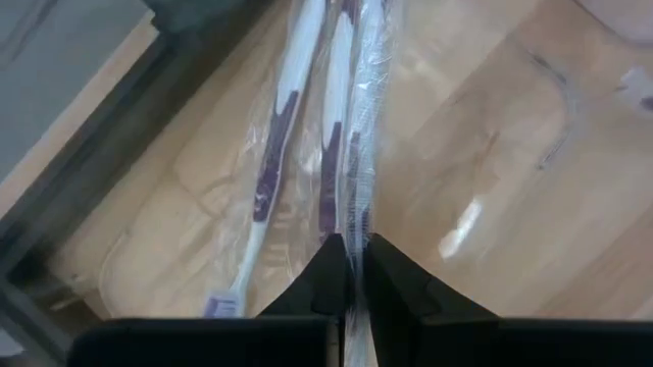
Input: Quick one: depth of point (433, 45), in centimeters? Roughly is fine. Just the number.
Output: 15
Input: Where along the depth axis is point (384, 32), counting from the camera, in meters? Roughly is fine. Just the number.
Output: 0.15
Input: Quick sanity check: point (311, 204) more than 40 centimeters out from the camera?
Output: no
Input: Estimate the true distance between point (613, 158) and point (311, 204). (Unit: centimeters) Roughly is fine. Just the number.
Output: 14
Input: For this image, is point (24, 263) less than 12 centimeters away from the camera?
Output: no
